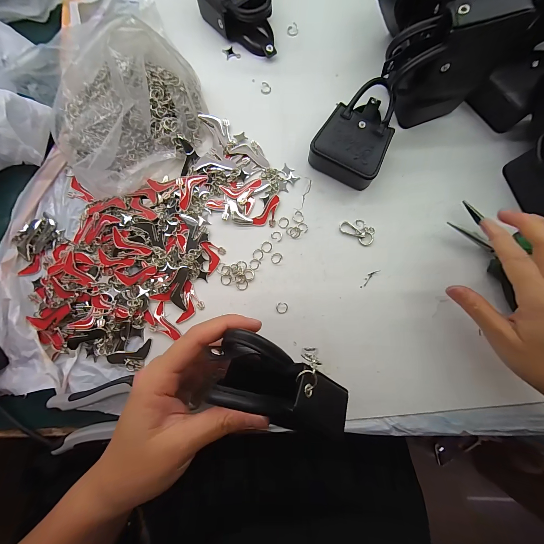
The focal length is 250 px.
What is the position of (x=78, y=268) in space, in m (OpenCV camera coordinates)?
(-0.210, -0.004, 0.272)

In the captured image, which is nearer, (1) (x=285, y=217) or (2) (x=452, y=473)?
(1) (x=285, y=217)

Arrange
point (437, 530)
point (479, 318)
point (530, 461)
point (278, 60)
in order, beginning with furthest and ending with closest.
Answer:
point (437, 530) > point (530, 461) > point (278, 60) > point (479, 318)

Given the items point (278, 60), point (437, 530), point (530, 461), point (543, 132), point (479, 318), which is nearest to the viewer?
point (479, 318)

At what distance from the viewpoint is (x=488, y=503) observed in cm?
97.5

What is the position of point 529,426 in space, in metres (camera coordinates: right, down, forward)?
(0.270, 0.162, 0.264)

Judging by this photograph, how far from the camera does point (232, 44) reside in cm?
31.4

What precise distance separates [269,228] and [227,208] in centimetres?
5.3

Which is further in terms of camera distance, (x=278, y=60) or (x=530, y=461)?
(x=530, y=461)

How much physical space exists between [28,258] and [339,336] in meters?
0.351

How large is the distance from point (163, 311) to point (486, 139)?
0.429 meters

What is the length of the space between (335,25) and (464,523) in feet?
5.538

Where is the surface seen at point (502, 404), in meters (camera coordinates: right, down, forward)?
(0.241, 0.139, 0.263)

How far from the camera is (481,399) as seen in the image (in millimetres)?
265

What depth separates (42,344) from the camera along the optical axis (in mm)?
268

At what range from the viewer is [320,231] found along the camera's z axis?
28.7 centimetres

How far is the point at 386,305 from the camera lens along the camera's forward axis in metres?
0.277

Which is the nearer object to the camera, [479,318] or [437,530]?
[479,318]

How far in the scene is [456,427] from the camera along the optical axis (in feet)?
0.856

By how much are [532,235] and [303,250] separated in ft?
0.657

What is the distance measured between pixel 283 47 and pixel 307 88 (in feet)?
0.207

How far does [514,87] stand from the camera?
0.268m

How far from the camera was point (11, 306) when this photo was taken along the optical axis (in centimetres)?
26.0
